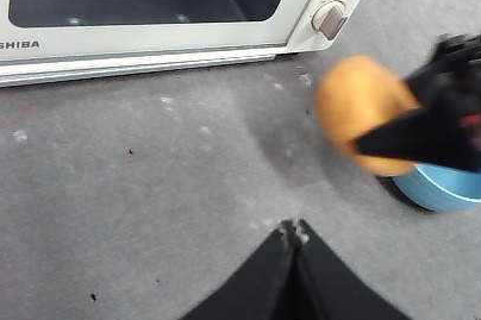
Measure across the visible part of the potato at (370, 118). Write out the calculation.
Actual span ≈ 7.1 cm
Edge pixels: (343, 154), (400, 80)
Apparent span = √((400 − 343)² + (154 − 80)²) = 93 px
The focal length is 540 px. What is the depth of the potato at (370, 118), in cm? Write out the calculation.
Depth = focal length × actual span ÷ apparent span = 540 × 7.1 ÷ 93 = 41.2 cm
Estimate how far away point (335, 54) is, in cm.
64.3
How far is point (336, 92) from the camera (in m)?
0.388
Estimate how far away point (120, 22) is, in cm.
42.4
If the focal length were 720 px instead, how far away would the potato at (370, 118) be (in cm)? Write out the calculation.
Depth = focal length × actual span ÷ apparent span = 720 × 7.1 ÷ 93 = 55.0 cm
